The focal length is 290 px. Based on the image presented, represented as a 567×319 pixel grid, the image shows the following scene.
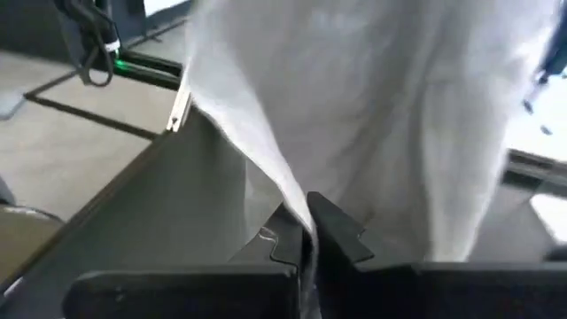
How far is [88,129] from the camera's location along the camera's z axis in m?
1.66

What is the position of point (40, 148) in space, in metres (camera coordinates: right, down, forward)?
(-1.282, -0.044, 1.513)

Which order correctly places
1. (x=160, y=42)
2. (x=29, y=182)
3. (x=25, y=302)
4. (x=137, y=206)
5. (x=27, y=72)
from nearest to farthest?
(x=25, y=302), (x=137, y=206), (x=29, y=182), (x=27, y=72), (x=160, y=42)

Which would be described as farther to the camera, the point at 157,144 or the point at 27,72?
the point at 27,72

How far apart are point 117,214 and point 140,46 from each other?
264.8 centimetres

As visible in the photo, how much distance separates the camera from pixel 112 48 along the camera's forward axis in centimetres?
55.6

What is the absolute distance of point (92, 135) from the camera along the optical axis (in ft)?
5.36

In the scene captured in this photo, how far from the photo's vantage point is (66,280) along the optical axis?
10.51 inches

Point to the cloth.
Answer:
(355, 115)

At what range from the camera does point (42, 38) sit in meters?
2.04

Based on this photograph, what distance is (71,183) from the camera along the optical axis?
1365 millimetres

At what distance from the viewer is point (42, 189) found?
4.342 feet

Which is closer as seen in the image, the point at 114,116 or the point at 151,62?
the point at 151,62

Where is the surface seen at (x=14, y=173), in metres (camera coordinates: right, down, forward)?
(-1.289, 0.080, 1.376)

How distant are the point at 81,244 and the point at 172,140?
187 mm

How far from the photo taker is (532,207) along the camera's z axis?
419 millimetres

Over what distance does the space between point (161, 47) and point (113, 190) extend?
101.39 inches

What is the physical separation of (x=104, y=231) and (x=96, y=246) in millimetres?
18
